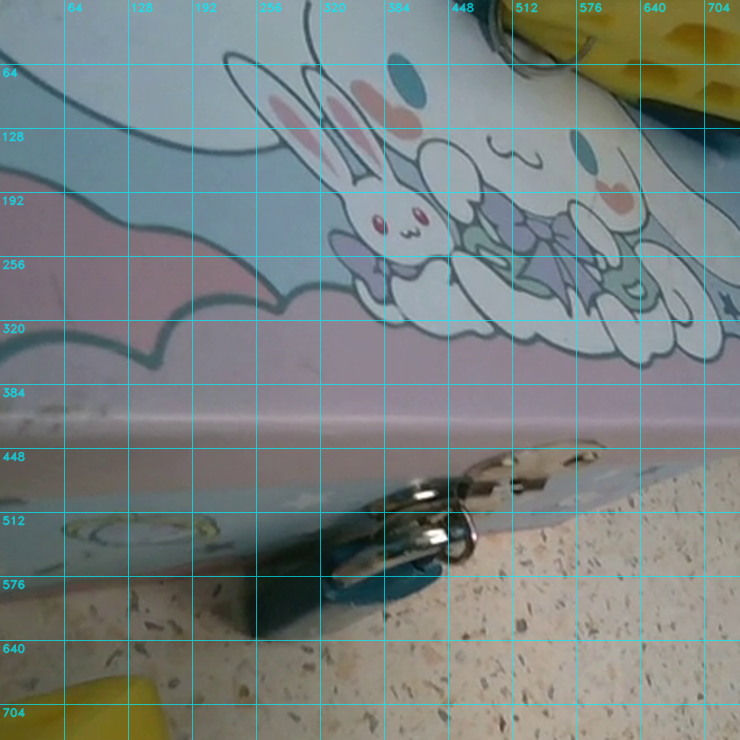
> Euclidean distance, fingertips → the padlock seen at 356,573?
30 millimetres.
